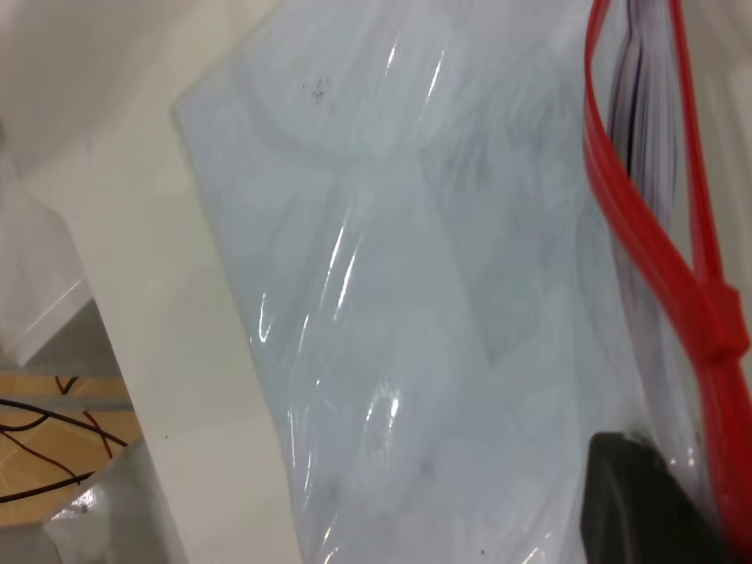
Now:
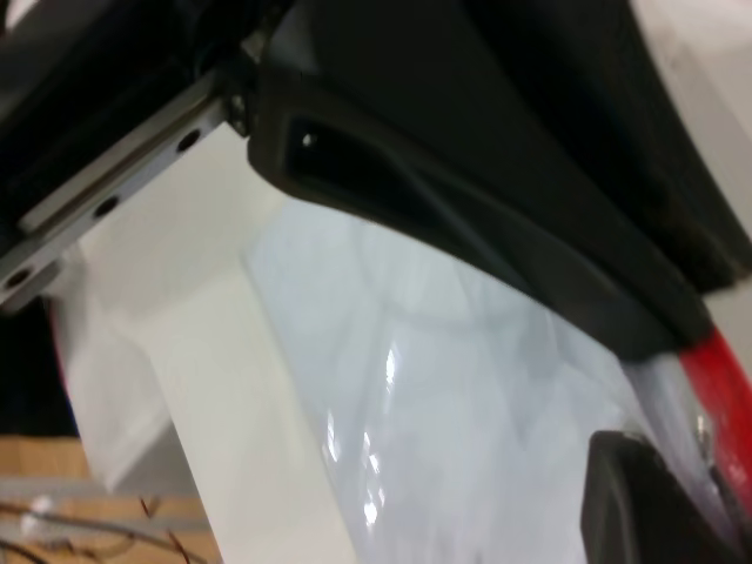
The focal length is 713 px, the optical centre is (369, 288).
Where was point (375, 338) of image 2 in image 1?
[322, 226]
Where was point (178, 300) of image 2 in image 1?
[100, 167]
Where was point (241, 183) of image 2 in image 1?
[177, 38]
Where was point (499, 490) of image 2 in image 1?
[444, 393]
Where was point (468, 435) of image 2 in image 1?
[415, 334]
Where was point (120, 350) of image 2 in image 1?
[36, 222]
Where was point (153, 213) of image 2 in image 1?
[73, 65]
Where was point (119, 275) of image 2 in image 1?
[33, 134]
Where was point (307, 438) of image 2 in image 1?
[240, 328]
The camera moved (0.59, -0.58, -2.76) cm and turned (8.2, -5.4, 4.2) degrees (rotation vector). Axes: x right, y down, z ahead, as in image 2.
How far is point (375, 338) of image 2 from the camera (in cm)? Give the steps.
In image 1: (322, 226)
Lens distortion: small
With the camera's turn undone = (322, 226) rotated by (-8.2, 5.4, -4.2) degrees = (389, 329)
Disparity in x = 389 - 375 = 14 px
Pixels from centre = 389 - 369 = 20 px
Depth = (focal length × move right - pixels from centre × move ahead) / disparity = (713 × 0.59 - 20 × (-2.76)) / 14 = (420.67 - (-55.2)) / 14 = 475.87 / 14 = 34.0 cm
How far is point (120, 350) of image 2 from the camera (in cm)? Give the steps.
In image 1: (36, 222)
Lens distortion: small
With the camera's turn undone = (36, 222) rotated by (-8.2, 5.4, -4.2) degrees = (115, 346)
Disparity in x = 115 - 120 = -5 px, too small to triangulate
Depth ≈ 99.3 cm
